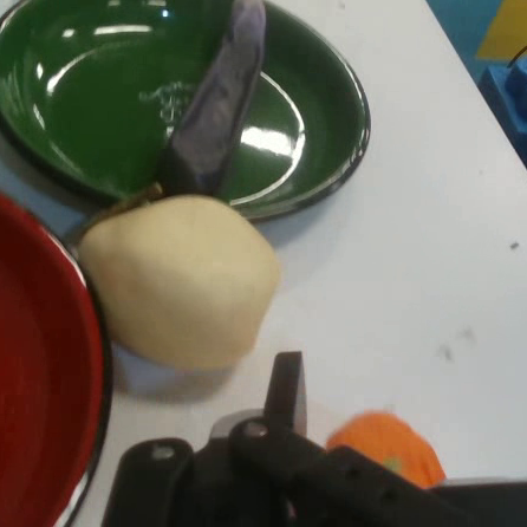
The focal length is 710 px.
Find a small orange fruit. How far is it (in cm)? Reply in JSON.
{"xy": [385, 447], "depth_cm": 28.4}
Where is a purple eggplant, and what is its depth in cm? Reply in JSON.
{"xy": [218, 96], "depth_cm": 41.1}
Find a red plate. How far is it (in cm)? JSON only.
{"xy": [8, 372], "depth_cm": 30.5}
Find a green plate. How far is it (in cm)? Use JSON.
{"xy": [67, 79], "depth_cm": 43.5}
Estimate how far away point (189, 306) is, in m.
0.295
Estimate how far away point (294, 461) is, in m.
0.118
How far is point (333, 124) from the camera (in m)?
0.459
